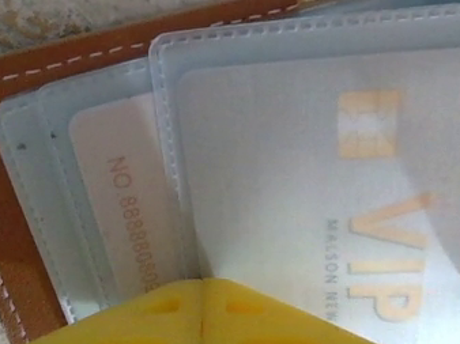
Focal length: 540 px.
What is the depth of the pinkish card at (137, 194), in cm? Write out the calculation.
Actual size ≈ 1.2 cm
Edges: (92, 207), (168, 186)
Apparent size = √((168 − 92)² + (207 − 186)²) = 79 px
Distance from the camera = focal length × actual size ÷ apparent size = 540 × 1.2 ÷ 79 = 8.2 cm
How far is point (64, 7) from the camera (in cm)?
7.7
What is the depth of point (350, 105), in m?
0.077
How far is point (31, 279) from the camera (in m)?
0.088
